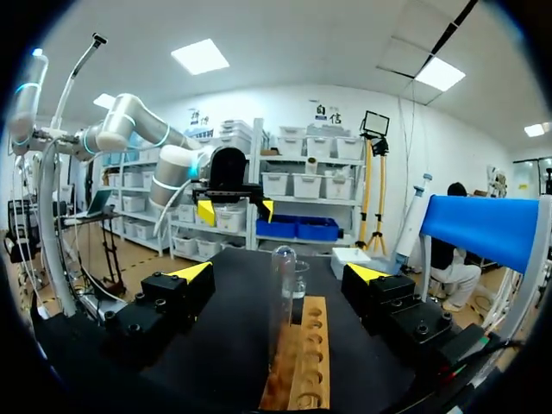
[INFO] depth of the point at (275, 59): 176 centimeters
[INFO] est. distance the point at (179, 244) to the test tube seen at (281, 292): 237 centimeters
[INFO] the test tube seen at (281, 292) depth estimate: 13 centimeters
